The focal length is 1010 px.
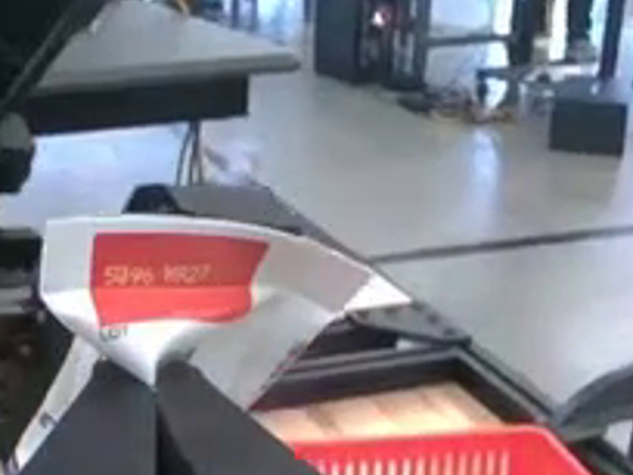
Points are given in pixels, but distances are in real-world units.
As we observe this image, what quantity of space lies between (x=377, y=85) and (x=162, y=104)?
4.190m

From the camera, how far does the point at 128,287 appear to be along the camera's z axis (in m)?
0.112

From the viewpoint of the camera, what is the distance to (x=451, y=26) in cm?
510.8

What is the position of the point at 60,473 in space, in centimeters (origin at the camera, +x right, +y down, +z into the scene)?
(-1.9, 1.8, 7.4)

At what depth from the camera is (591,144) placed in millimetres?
4211

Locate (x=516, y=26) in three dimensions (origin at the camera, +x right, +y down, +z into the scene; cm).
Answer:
(81.6, -90.6, 464.7)

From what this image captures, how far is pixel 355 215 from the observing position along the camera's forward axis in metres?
3.459

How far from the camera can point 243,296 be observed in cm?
11.7

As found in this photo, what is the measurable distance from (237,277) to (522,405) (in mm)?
531

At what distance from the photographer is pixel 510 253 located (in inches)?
126.65

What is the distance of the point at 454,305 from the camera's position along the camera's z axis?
283.4 centimetres

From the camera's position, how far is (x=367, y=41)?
16.170ft

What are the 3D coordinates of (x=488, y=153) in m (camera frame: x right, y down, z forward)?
(0.629, -0.324, 4.169)

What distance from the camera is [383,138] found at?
14.374 feet

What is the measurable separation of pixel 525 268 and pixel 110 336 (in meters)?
3.045
